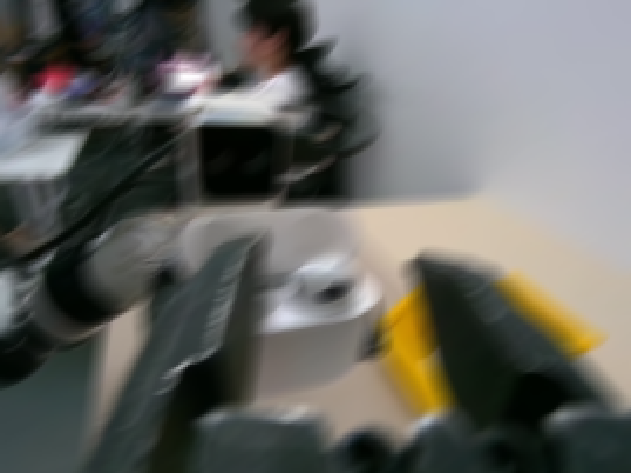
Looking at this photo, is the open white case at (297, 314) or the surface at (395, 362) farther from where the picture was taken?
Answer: The surface at (395, 362)
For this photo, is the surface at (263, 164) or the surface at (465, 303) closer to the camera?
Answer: The surface at (465, 303)
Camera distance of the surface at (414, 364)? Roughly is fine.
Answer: 36cm
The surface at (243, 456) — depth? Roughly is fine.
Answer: 4cm
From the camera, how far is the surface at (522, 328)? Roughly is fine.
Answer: 6cm
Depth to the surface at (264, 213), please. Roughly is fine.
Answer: 14cm
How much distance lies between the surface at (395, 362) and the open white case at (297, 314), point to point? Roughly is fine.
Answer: 30cm
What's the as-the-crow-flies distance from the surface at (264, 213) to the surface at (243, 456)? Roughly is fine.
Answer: 10cm
